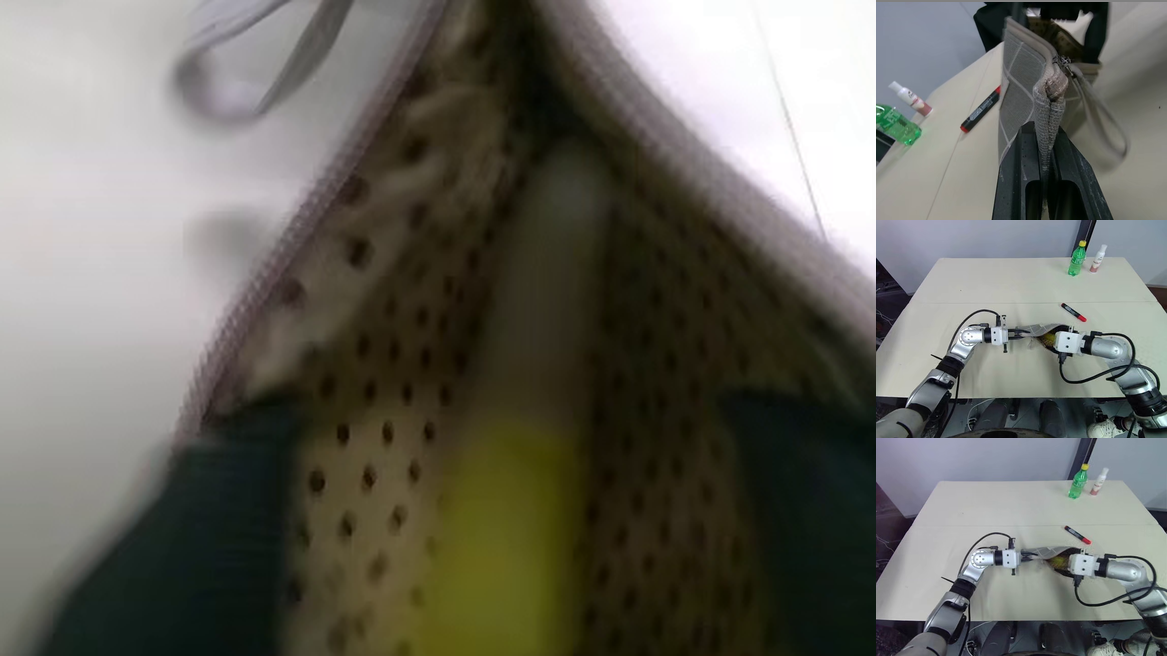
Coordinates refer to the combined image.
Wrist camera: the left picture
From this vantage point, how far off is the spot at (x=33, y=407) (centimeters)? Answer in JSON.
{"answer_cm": 14.5}
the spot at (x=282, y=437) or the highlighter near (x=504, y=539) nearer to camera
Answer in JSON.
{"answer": "spot at (x=282, y=437)"}
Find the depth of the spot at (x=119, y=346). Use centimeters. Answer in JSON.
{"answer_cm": 15.7}
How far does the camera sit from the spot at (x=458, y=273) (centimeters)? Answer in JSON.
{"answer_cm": 13.8}
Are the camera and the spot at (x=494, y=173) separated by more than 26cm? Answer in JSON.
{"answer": false}
